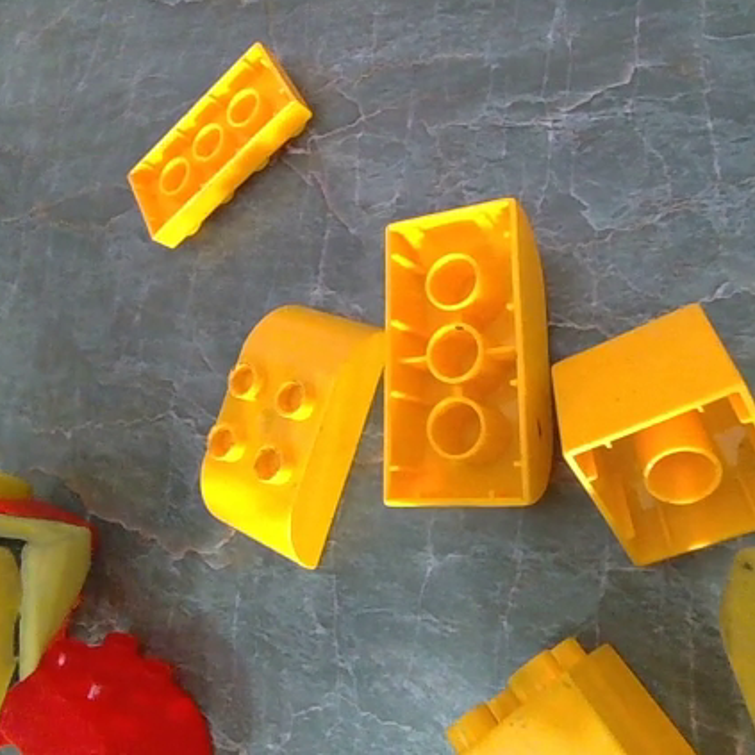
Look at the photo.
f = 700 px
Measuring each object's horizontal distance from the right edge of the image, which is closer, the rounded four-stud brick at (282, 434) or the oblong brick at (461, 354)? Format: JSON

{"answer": "the oblong brick"}

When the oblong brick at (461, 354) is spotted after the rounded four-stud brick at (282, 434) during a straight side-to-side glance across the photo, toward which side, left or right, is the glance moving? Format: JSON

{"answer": "right"}

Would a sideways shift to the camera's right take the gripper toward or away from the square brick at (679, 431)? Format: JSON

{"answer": "toward"}

